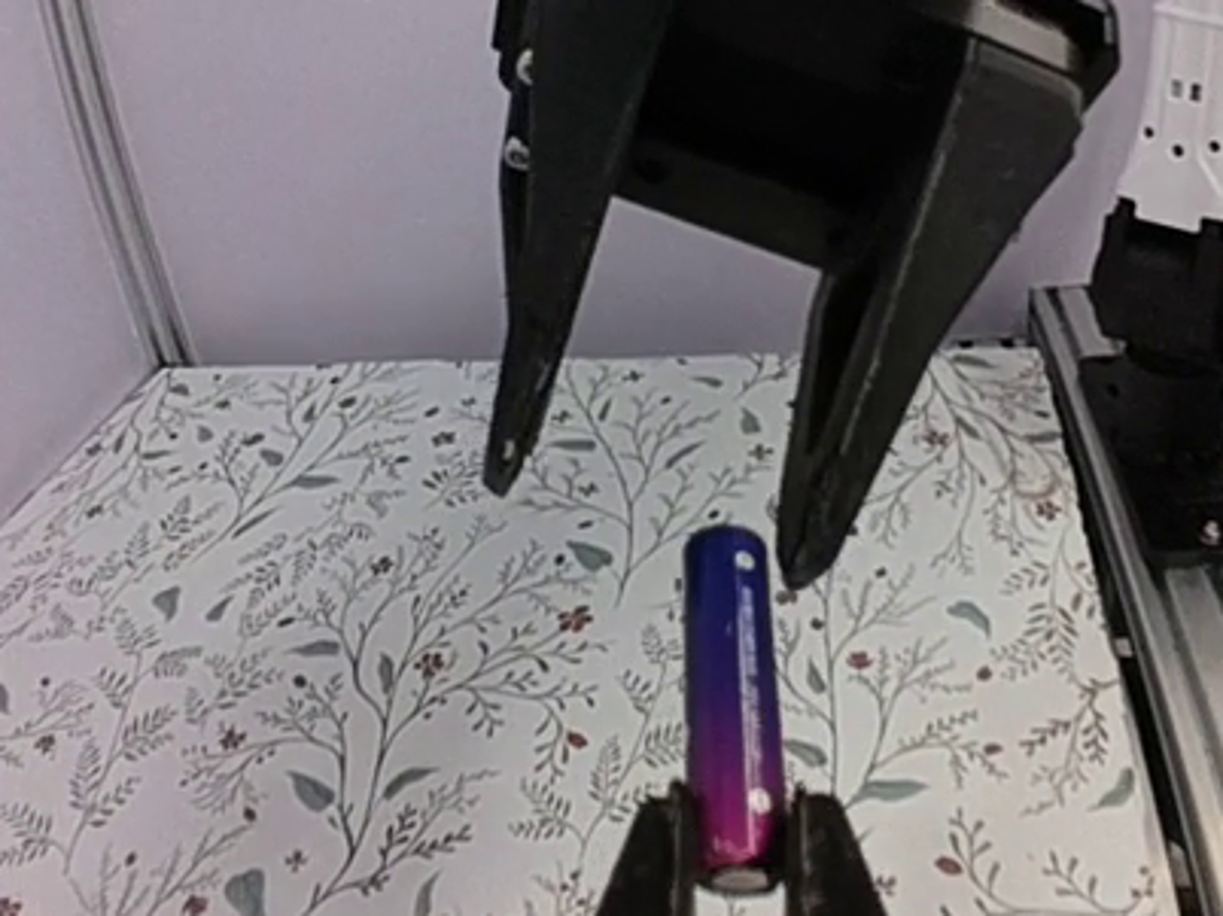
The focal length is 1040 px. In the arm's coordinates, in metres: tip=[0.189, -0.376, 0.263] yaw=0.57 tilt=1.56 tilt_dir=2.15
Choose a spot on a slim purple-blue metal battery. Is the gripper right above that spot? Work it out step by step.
Slim purple-blue metal battery: at (725, 564)
Where the gripper would land: (737, 834)
Gap right in the picture ≈ 0.000 m
Gap up in the picture ≈ 0.031 m
Picture right, in the arm's axes = (cos(yaw), sin(yaw)) = (cos(0.57), sin(0.57)) = (0.842, 0.540)
Picture up, in the arm's axes = (-sin(yaw), cos(yaw)) = (-0.540, 0.842)
Move = gap right * picture right + gap up * picture up = 0.000 * (0.842, 0.540) + 0.031 * (-0.540, 0.842) = (-0.017, 0.026) m
Goal = tip + move = (0.189, -0.376) + (-0.017, 0.026) = (0.172, -0.350) m
Length of the move = sqrt((-0.017)^2 + 0.026^2) = 0.031 m
Lined up (within 0.02 m)? 0.031 >= 0.02, so no
